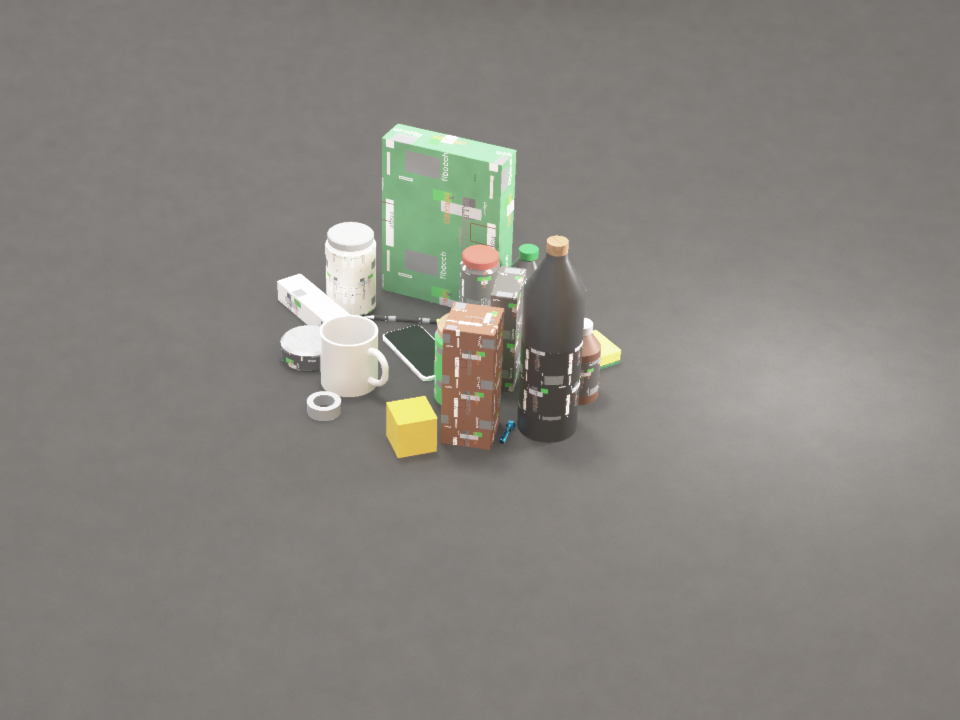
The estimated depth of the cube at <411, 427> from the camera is 2.6 metres.
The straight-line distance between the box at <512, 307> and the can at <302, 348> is 0.3 metres.
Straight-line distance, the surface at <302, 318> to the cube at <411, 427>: 0.4 metres.
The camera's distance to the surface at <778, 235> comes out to 3.2 metres.
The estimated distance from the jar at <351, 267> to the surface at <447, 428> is 0.4 metres.
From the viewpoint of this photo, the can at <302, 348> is 2.7 metres away.
